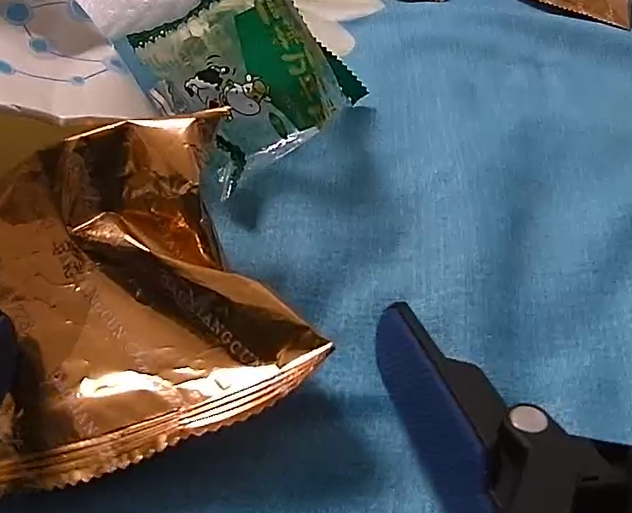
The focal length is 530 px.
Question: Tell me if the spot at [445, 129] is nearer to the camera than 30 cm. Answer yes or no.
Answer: yes

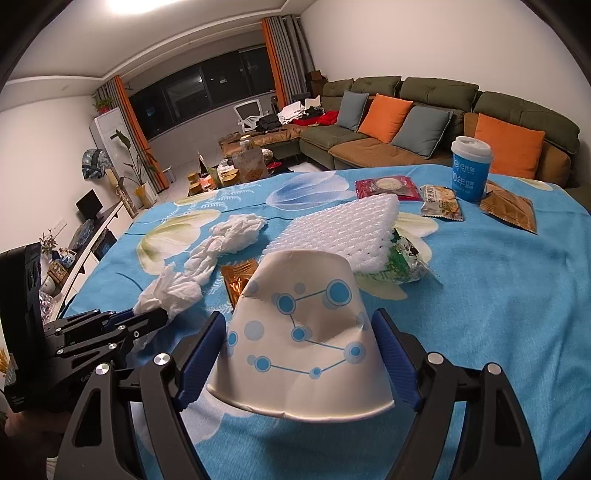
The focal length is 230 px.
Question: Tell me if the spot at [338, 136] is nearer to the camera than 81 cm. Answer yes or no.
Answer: no

